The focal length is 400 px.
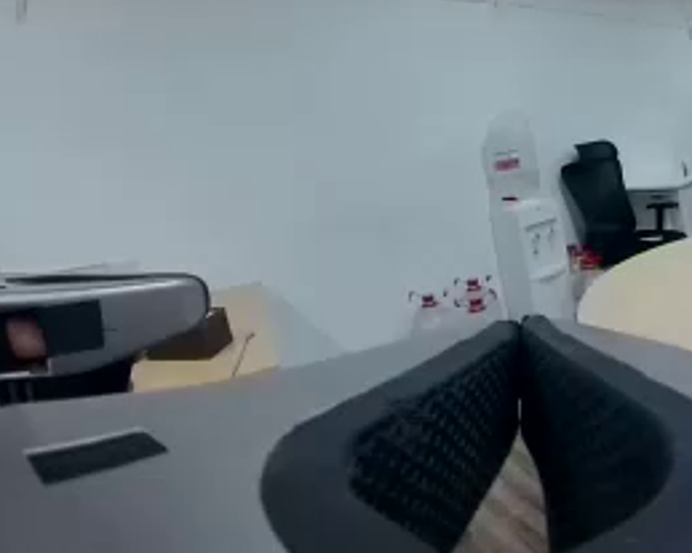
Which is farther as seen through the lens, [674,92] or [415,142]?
[674,92]

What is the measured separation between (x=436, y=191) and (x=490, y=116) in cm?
60.8

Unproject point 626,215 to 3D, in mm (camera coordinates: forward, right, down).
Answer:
(2325, 1853, -304)

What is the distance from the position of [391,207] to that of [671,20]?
3.48 meters

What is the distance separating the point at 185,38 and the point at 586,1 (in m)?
2.91

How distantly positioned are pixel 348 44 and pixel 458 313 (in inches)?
61.08

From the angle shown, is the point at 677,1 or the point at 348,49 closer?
the point at 348,49

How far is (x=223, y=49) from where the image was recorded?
1960 mm

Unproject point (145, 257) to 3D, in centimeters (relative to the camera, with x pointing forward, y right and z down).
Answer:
(204.9, -94.1, -4.3)

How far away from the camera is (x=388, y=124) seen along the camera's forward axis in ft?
7.13

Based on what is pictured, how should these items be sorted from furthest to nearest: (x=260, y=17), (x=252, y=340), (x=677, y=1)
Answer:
(x=677, y=1) → (x=260, y=17) → (x=252, y=340)

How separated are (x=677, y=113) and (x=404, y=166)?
2.74 meters

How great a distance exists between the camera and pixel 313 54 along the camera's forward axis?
2039 millimetres

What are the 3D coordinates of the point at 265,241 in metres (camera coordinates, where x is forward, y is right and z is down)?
(2.145, -0.392, -0.159)

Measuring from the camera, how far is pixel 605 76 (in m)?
2.42

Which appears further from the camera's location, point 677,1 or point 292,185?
point 677,1

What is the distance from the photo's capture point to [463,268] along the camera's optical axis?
2.38 m

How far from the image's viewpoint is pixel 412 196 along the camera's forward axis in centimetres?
225.7

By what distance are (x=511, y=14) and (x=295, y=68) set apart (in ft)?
5.03

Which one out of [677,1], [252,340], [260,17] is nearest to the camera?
[252,340]

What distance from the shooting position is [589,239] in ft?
7.70

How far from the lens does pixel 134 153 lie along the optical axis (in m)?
1.97

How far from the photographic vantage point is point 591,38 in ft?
7.74
